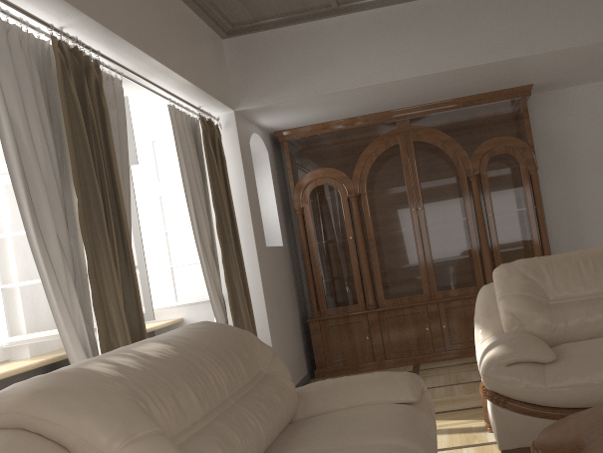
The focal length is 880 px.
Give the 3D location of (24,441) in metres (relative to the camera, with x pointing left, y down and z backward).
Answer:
(0.64, 0.49, -2.02)

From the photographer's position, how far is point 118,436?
202 cm

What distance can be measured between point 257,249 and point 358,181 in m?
1.66

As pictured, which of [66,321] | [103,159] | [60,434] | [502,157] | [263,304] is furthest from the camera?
[502,157]

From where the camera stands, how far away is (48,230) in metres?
3.57

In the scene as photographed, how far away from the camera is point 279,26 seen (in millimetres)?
6702

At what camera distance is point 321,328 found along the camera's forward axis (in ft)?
26.4

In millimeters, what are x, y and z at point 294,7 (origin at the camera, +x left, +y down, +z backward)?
(50, -1582, -6437)

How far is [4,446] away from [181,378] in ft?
2.16

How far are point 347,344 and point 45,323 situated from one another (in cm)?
358

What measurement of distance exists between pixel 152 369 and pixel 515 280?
2625 mm

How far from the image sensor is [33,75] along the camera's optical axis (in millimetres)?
3713

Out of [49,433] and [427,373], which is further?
[427,373]

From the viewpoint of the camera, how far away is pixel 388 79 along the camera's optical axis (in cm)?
662

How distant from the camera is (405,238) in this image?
801cm

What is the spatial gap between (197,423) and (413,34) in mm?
4691

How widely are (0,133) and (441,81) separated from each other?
4.32m

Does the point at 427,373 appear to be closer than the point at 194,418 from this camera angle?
No

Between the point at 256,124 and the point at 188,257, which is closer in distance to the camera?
the point at 188,257

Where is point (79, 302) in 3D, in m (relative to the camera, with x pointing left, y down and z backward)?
(0.93, 0.32, -3.70)

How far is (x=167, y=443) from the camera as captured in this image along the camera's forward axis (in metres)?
2.10

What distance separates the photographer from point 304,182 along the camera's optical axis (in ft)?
26.7

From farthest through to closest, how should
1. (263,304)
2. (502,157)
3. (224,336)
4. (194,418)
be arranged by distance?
1. (502,157)
2. (263,304)
3. (224,336)
4. (194,418)
